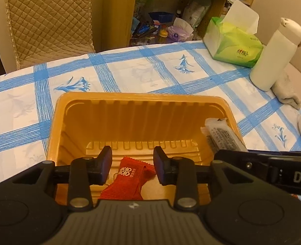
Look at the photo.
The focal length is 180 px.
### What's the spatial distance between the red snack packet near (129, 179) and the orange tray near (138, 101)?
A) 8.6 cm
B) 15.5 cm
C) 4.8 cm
A)

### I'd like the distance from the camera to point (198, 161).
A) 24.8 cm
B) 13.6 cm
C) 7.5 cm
A)

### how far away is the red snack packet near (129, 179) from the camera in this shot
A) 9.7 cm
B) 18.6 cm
B)

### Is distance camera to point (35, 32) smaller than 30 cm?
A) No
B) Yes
A)

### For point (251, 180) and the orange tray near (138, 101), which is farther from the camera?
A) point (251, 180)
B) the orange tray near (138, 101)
B)

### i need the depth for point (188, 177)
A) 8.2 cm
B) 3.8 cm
A)

